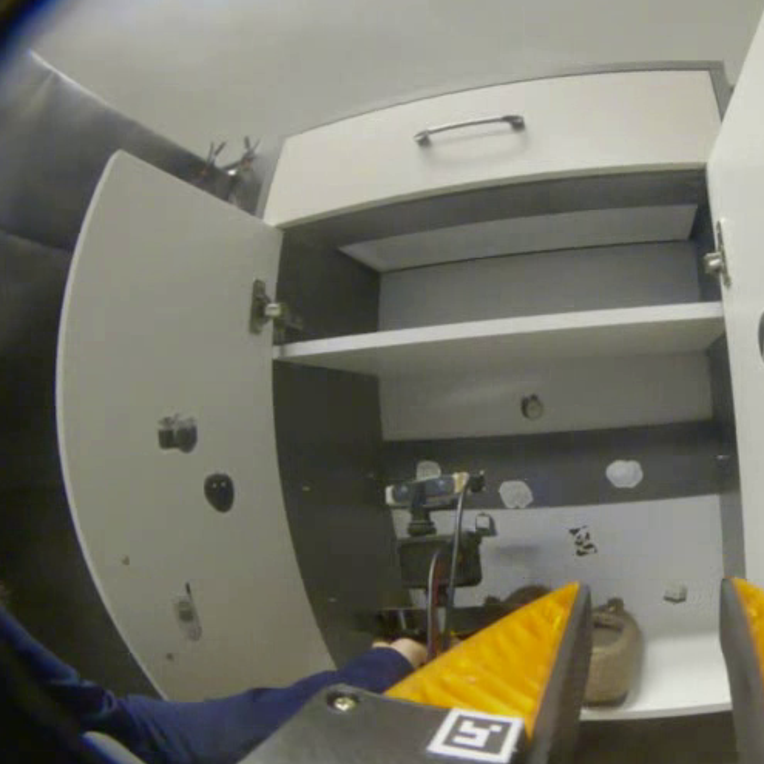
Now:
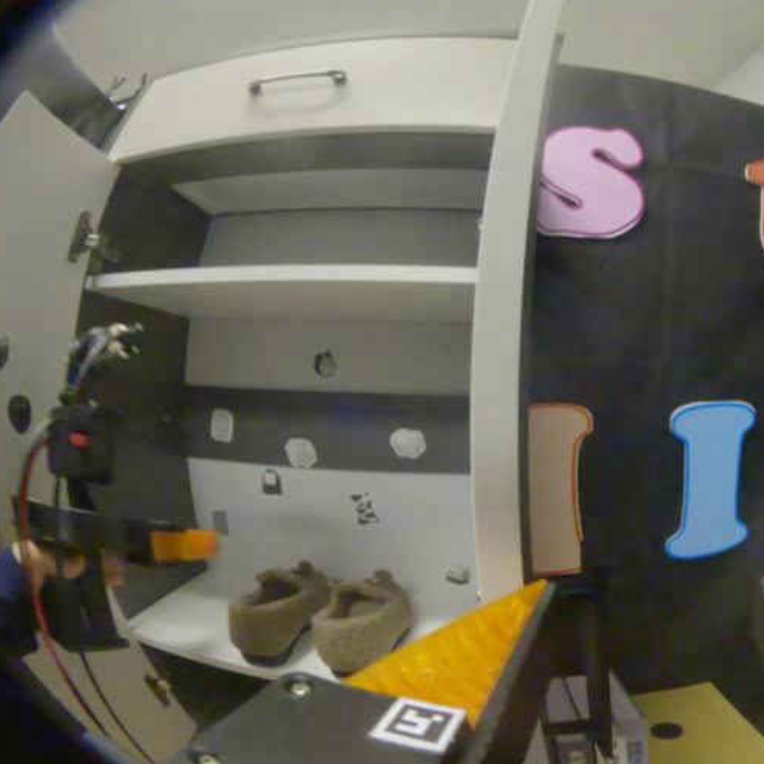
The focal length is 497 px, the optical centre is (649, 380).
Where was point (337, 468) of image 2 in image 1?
[553, 505]
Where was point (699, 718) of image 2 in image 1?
out of view
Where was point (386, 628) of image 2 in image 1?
[629, 655]
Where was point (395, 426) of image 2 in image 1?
[611, 459]
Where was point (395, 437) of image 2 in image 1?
[612, 469]
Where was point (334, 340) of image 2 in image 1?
[539, 383]
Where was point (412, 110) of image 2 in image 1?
[605, 152]
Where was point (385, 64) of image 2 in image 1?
[557, 105]
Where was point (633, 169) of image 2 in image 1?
out of view
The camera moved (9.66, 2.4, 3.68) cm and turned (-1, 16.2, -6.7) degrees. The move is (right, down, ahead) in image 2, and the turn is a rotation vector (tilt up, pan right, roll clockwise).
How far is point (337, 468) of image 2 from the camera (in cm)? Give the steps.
Same point in image 1: (553, 505)
Lens distortion: too large to triangulate
Depth ≈ 60.4 cm
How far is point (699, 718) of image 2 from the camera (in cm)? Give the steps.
Same point in image 1: out of view, so can't triangulate
Depth ≈ 76.0 cm
